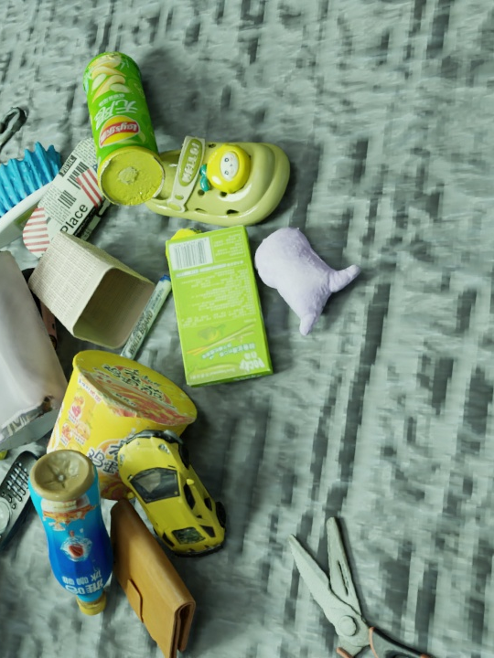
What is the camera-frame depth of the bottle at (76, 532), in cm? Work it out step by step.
Edge pixels: (56, 450), (90, 614)
Actual size across the line of sight ≈ 16.6 cm
Size in the image = sqrt((90 - 56)^2 + (614 - 450)^2) = 167 px
Focal length ≈ 840 px
Depth = focal length * actual size / size in the image = 840 * 16.6 / 167 = 83.5 cm
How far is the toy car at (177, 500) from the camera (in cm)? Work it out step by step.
Edge pixels: (134, 434), (210, 553)
Actual size across the line of sight ≈ 13.5 cm
Size in the image = sqrt((210 - 134)^2 + (553 - 434)^2) = 141 px
Depth = focal length * actual size / size in the image = 840 * 13.5 / 141 = 80.4 cm
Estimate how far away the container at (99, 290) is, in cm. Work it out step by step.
Edge pixels: (38, 261), (137, 320)
Actual size across the line of sight ≈ 13.1 cm
Size in the image = sqrt((137 - 38)^2 + (320 - 261)^2) = 115 px
Depth = focal length * actual size / size in the image = 840 * 13.1 / 115 = 95.7 cm
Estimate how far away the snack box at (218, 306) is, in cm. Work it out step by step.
Edge pixels: (205, 231), (230, 382)
Actual size across the line of sight ≈ 15.5 cm
Size in the image = sqrt((230 - 205)^2 + (382 - 231)^2) = 153 px
Depth = focal length * actual size / size in the image = 840 * 15.5 / 153 = 85.1 cm
